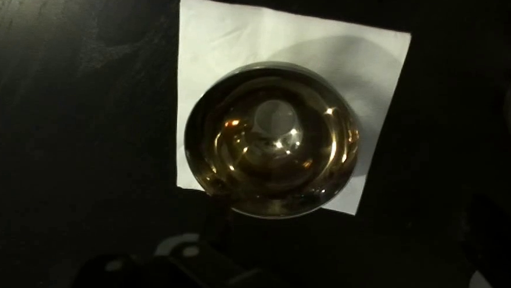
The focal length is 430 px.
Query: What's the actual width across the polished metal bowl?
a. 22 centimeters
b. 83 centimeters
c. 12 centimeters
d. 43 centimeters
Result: c. 12 centimeters
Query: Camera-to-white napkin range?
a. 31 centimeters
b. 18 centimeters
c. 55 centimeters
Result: a. 31 centimeters
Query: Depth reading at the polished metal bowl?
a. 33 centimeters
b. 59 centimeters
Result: a. 33 centimeters
